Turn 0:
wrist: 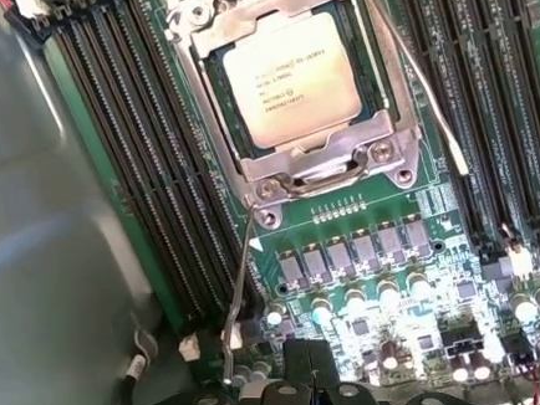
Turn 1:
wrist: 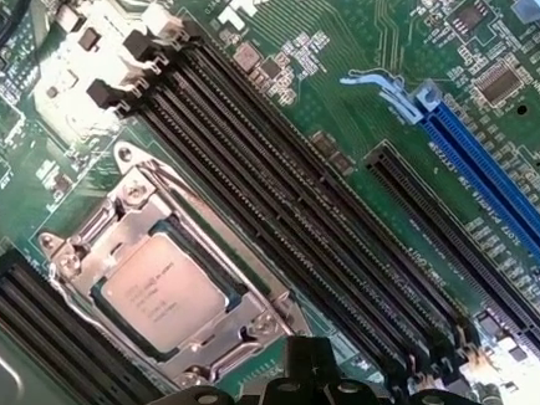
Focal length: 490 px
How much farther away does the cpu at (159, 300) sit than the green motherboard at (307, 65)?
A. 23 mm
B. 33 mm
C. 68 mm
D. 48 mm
B.
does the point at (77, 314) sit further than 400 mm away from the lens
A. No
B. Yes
A.
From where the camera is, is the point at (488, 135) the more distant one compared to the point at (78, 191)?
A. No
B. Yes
A.
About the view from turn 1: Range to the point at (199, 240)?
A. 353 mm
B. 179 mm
B.
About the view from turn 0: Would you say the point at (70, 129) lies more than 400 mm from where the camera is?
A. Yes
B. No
B.
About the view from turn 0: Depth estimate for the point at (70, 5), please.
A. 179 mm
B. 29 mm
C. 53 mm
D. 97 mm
A.
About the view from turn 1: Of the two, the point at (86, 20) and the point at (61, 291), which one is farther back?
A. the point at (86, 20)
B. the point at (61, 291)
B.
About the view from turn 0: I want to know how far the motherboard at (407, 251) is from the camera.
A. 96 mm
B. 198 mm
B.
